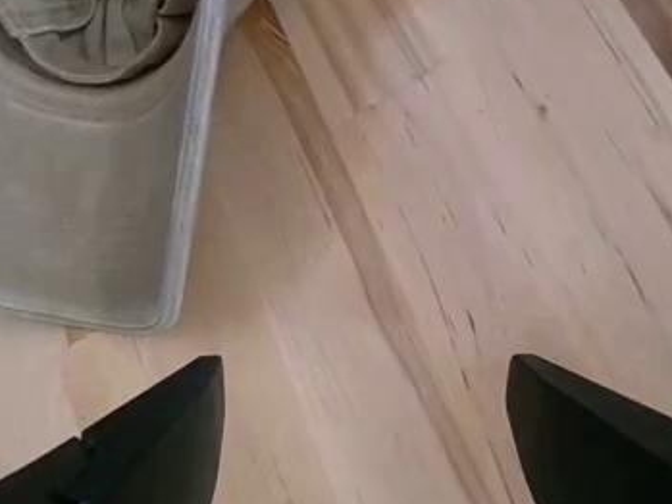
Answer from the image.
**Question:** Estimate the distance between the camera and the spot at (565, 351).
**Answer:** 0.166 m

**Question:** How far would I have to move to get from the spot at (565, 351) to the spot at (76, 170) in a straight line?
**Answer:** 0.182 m

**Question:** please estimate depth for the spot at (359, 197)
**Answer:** 0.195 m

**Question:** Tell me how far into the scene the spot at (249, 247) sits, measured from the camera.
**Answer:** 0.208 m

